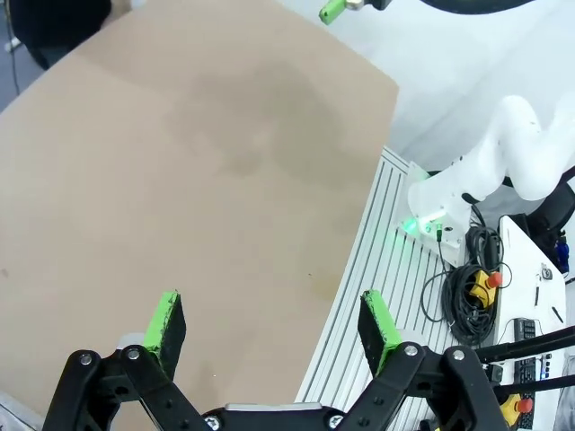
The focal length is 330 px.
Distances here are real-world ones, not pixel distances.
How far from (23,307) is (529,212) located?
2105 mm

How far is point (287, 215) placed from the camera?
19.69 inches

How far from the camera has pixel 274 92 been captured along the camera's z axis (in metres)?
0.591

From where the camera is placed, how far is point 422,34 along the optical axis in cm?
102.6

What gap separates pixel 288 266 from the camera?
0.471 m

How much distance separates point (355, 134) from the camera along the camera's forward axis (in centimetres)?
64.6

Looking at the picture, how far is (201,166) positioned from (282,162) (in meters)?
0.138

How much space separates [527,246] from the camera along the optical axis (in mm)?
944

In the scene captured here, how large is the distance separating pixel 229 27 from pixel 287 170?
37.1 centimetres

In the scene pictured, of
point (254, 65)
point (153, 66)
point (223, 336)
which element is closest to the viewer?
point (223, 336)

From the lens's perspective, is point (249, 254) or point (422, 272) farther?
point (422, 272)

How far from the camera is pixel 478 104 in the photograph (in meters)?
1.183

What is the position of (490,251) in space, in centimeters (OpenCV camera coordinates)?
(63.8, 9.0, 84.4)

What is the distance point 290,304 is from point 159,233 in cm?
20.5

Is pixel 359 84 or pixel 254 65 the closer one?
pixel 254 65

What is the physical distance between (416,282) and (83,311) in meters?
0.698

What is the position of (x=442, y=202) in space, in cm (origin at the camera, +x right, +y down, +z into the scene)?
(40.3, -4.9, 74.3)

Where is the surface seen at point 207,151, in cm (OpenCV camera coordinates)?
(-11.2, -10.9, 48.3)

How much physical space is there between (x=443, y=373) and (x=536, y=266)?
3.988ft

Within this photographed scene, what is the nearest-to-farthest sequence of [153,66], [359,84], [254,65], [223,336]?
[223,336] < [153,66] < [254,65] < [359,84]

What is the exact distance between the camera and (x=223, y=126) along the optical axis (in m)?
0.513

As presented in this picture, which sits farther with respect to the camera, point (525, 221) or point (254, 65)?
point (525, 221)

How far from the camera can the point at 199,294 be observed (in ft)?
1.319
